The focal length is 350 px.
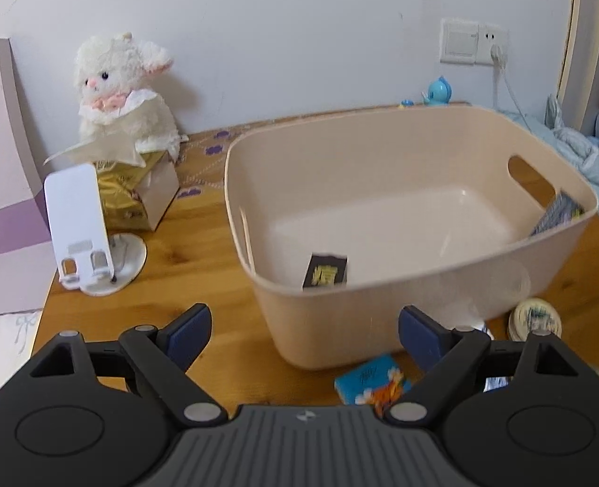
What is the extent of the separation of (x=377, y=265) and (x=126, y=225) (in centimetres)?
30.3

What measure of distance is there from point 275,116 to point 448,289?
1.654 feet

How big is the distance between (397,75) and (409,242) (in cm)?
39.9

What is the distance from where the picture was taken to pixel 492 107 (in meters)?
0.675

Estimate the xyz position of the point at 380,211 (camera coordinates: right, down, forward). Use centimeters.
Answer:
(9.4, -3.6, 39.9)

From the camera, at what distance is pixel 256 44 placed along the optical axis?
0.514 m

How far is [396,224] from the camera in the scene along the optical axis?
1.258ft

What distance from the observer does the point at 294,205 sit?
38.3 centimetres

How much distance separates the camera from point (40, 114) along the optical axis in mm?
489

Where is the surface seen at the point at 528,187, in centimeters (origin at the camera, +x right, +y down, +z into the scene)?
(32.4, -7.6, 41.8)

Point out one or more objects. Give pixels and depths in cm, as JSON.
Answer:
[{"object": "small black box", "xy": [326, 272], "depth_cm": 30.0}, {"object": "dark packet", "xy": [556, 212], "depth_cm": 24.2}, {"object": "wooden table", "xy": [193, 275], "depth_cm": 35.4}]

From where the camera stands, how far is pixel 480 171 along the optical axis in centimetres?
37.5

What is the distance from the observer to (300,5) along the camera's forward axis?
0.479 meters

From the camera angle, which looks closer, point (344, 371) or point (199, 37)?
point (344, 371)

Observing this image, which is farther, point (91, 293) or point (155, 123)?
point (155, 123)

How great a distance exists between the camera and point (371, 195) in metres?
0.396

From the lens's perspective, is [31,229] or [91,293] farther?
[31,229]

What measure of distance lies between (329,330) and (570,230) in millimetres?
190
